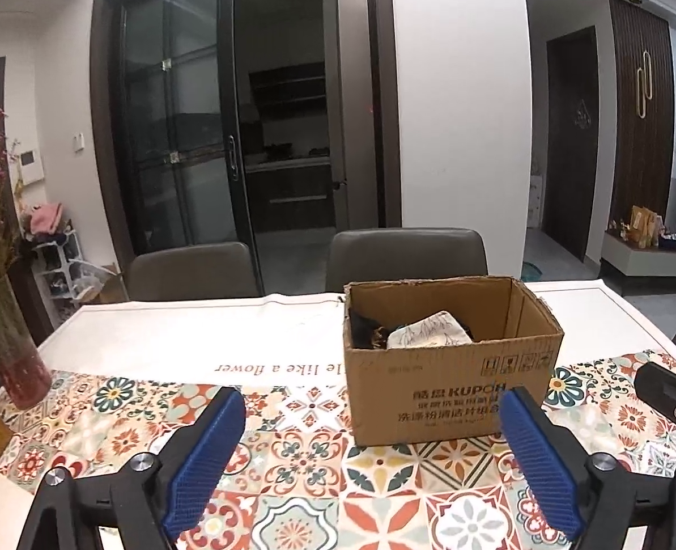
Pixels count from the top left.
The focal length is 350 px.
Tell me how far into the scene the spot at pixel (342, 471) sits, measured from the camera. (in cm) Around 35.5 centimeters.
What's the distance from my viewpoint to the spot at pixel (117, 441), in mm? I'd estimate 400 millimeters.
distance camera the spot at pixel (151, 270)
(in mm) Roughly 830 millimeters.
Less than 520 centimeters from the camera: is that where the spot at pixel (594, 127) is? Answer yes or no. Yes
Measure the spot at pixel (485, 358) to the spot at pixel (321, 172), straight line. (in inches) Best guess: 129.0 inches.
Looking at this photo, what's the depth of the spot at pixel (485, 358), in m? The camera is 0.314 meters from the spot at pixel (485, 358).
